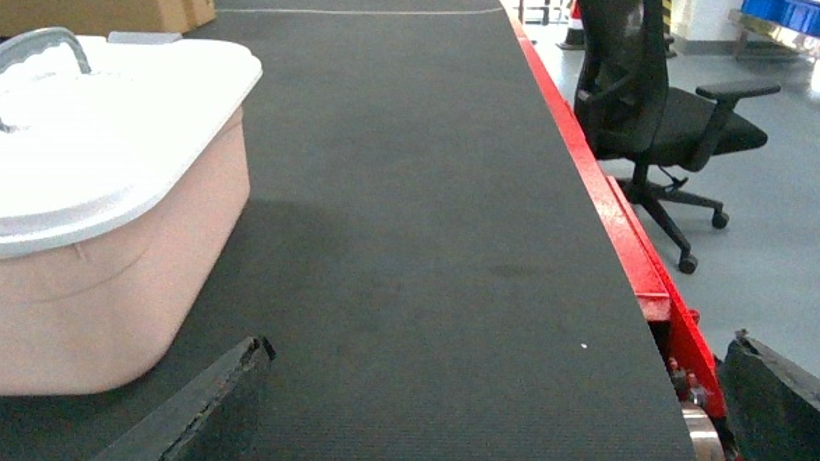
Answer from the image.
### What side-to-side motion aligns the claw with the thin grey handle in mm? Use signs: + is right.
-296

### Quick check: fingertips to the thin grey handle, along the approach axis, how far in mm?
322

